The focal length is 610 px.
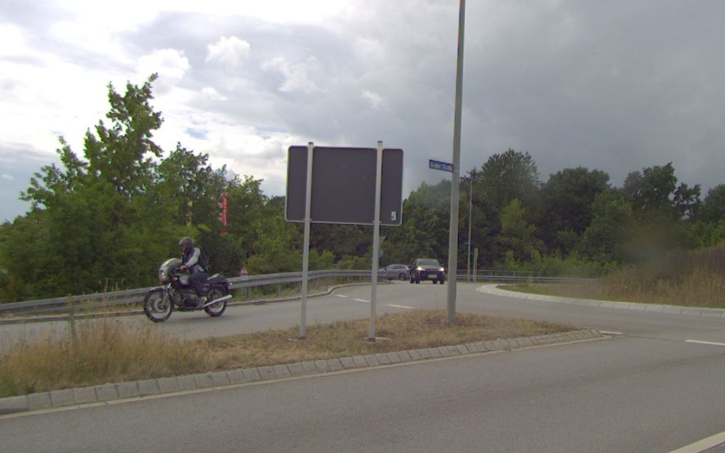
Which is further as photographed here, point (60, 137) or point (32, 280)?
point (60, 137)

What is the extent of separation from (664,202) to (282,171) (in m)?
72.8

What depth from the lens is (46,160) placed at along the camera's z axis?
27.3 m

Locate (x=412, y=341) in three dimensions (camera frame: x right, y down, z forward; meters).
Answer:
(0.67, 1.49, 8.15)

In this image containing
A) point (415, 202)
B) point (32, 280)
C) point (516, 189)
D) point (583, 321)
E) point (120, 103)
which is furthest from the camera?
point (516, 189)

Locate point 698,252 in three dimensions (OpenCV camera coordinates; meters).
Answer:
(15.55, 1.15, 27.89)

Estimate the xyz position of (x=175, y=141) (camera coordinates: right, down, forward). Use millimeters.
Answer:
(-13579, -5909, 44318)

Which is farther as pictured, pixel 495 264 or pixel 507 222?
pixel 507 222

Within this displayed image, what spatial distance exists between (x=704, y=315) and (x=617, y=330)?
4.58 metres

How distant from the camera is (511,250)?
66869 millimetres

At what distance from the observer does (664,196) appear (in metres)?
73.5

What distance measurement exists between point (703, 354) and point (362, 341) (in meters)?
4.72

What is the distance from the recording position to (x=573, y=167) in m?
75.1

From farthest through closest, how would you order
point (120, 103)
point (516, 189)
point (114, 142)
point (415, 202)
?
point (516, 189)
point (415, 202)
point (120, 103)
point (114, 142)

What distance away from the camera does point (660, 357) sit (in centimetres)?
790

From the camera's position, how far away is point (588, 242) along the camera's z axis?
58.4 metres

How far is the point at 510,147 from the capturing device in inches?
3014

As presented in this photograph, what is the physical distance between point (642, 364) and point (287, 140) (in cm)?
567

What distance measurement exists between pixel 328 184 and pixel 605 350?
455cm

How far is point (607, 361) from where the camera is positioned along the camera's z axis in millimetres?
7643

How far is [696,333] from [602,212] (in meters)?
50.6

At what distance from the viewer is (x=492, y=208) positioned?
73846 mm

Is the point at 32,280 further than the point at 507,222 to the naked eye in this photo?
No
